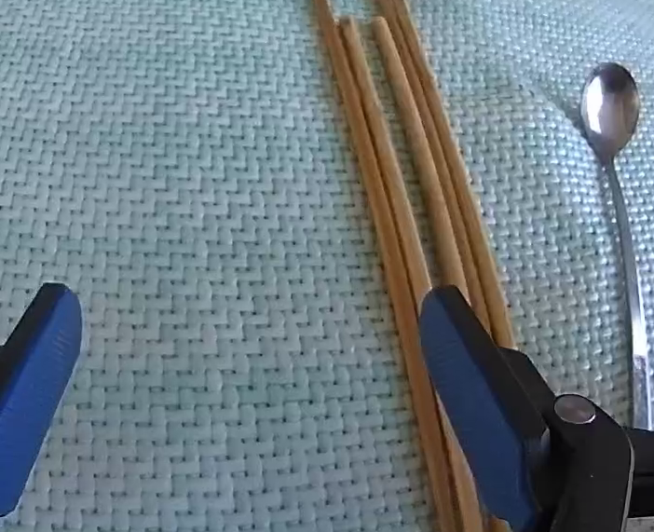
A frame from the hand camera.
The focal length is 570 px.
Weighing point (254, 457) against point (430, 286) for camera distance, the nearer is point (254, 457).
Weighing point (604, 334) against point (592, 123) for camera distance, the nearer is point (604, 334).
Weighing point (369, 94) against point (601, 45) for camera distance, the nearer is point (369, 94).
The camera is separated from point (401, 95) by 22 cm.
